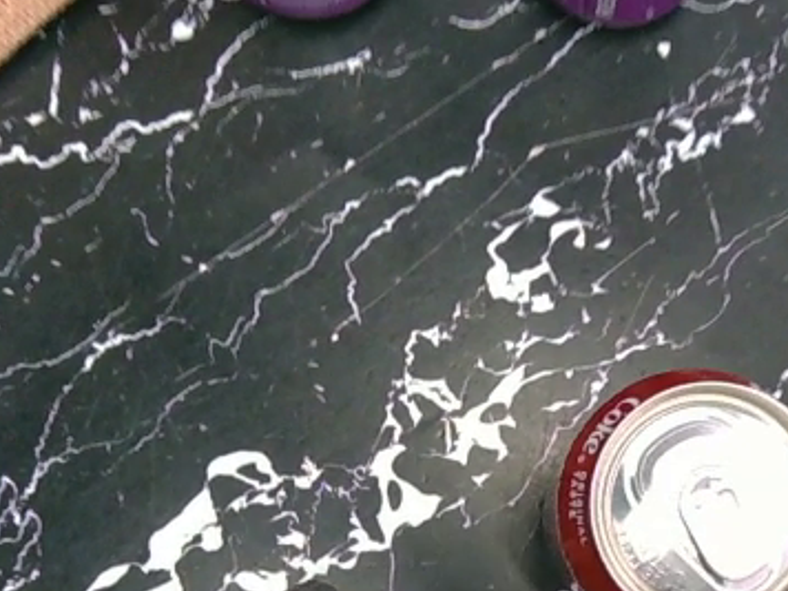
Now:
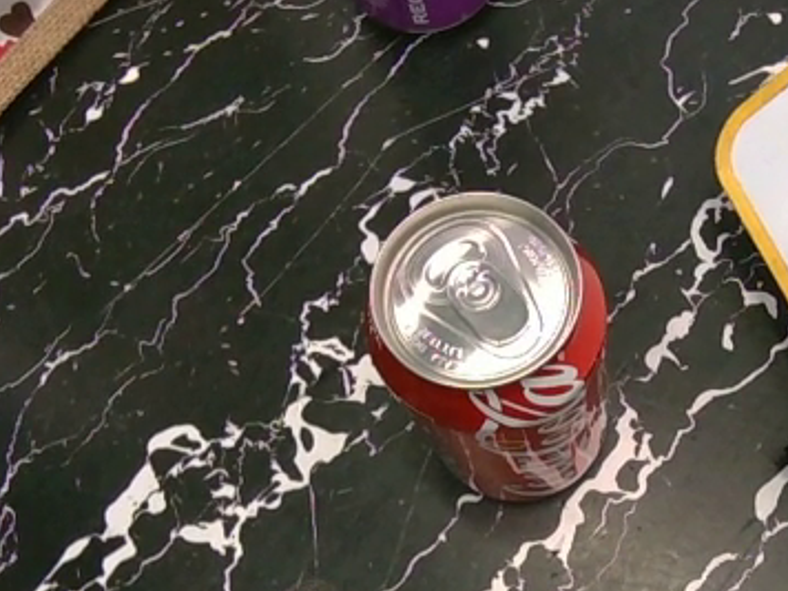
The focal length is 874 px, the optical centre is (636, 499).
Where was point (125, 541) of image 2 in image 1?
[170, 577]
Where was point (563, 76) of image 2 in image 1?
[747, 114]
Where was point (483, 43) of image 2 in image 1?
[664, 50]
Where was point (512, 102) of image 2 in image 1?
[685, 133]
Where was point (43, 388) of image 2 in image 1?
[87, 374]
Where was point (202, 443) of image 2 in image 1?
[272, 478]
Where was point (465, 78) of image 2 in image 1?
[637, 90]
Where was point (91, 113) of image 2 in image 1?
[179, 30]
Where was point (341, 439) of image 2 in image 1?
[434, 502]
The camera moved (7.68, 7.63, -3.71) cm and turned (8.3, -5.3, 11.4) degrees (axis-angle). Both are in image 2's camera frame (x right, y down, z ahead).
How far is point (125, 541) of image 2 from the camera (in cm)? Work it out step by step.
In image 1: (170, 577)
Lens distortion: small
Corrected for the turn = (170, 577) rotated by (-8.3, 5.3, -11.4) degrees = (293, 783)
Disparity in y = 783 - 541 = 242 px
Pixels from centre = 783 - 499 = 284 px
Depth = (focal length · move down - pixels from centre · move ahead) / disparity = (874 · 7.63 - 284 · (-3.71)) / 242 = (6668.62 - (-1053.64)) / 242 = 7722.26 / 242 = 31.9 cm
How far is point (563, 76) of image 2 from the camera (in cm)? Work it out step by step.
In image 1: (747, 114)
Lens distortion: small
Corrected for the turn = (747, 114) rotated by (-8.3, 5.3, -11.4) degrees = (758, 232)
Disparity in x = 758 - 563 = 195 px
Pixels from centre = 758 - 636 = 122 px
Depth = (focal length · move right - pixels from centre · move ahead) / disparity = (874 · 7.68 - 122 · (-3.71)) / 195 = (6712.32 - (-452.62)) / 195 = 7164.94 / 195 = 36.7 cm
